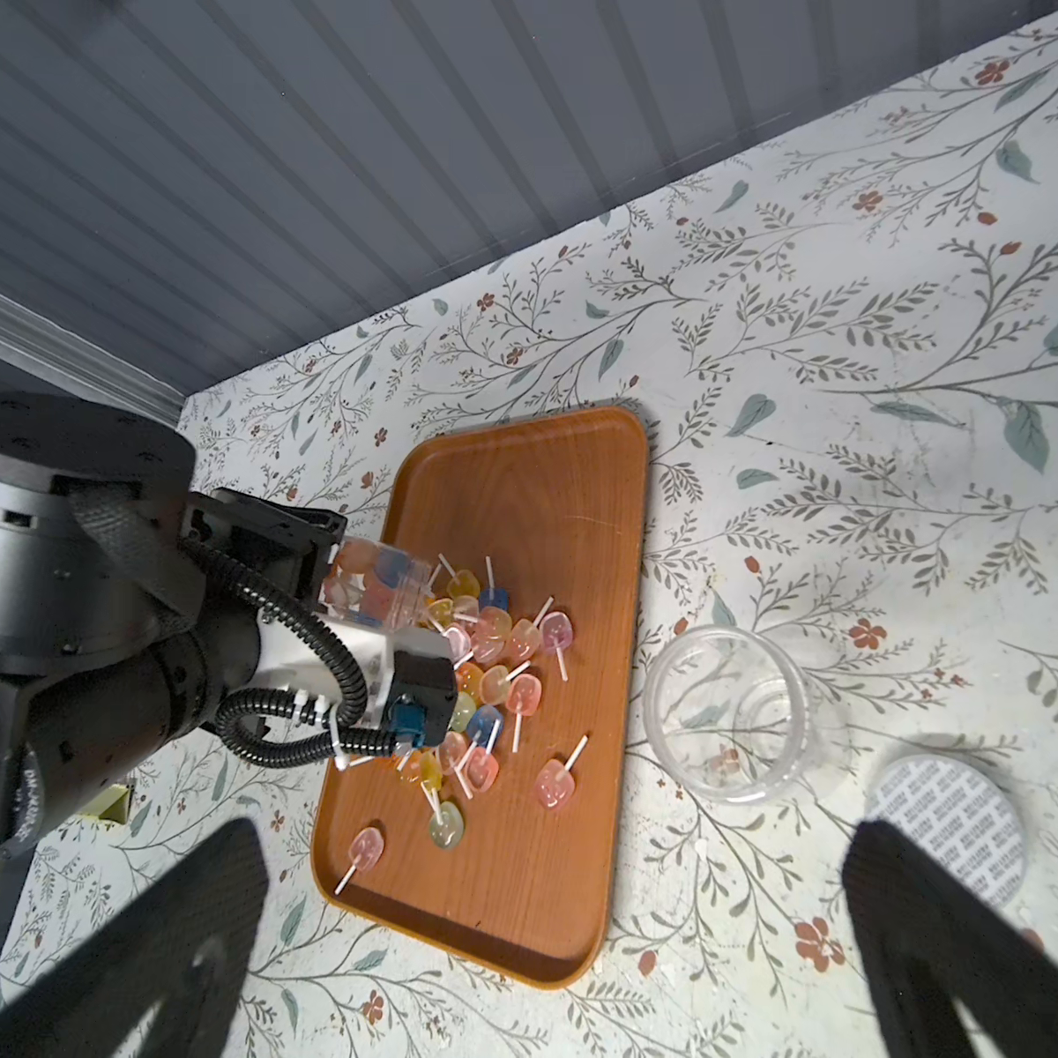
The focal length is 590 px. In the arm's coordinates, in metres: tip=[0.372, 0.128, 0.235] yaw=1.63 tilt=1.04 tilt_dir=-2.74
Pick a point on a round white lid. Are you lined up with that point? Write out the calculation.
Round white lid: at (945, 823)
Going straight down, the gripper lands at: (807, 856)
Gap right in the image ≈ 0.056 m
Gap up in the image ≈ 0.011 m
Image right, in the arm's axes = (cos(yaw), sin(yaw)) = (cos(1.63), sin(1.63)) = (-0.059, 0.998)
Image up, in the arm's axes = (-sin(yaw), cos(yaw)) = (-0.998, -0.059)
Move = gap right · image right + gap up · image up = 0.056 · (-0.059, 0.998) + 0.011 · (-0.998, -0.059) = (-0.014, 0.055) m
Goal = tip + move = (0.372, 0.128) + (-0.014, 0.055) = (0.358, 0.183) m
Length of the move = √((-0.014)² + 0.055²) = 0.057 m
Lined up (within 0.02 m)? 0.057 ≥ 0.02, so no
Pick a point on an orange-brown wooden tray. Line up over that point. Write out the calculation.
Orange-brown wooden tray: at (531, 494)
Going straight down, the gripper lands at: (807, 856)
Gap right in the image ≈ -0.145 m
Gap up in the image ≈ 0.204 m
Image right, in the arm's axes = (cos(yaw), sin(yaw)) = (cos(1.63), sin(1.63)) = (-0.059, 0.998)
Image up, in the arm's axes = (-sin(yaw), cos(yaw)) = (-0.998, -0.059)
Move = gap right · image right + gap up · image up = -0.145 · (-0.059, 0.998) + 0.204 · (-0.998, -0.059) = (-0.195, -0.157) m
Goal = tip + move = (0.372, 0.128) + (-0.195, -0.157) = (0.177, -0.029) m
Length of the move = √((-0.195)² + (-0.157)²) = 0.250 m
Lined up to begin with (within 0.02 m)? 0.250 ≥ 0.02, so no
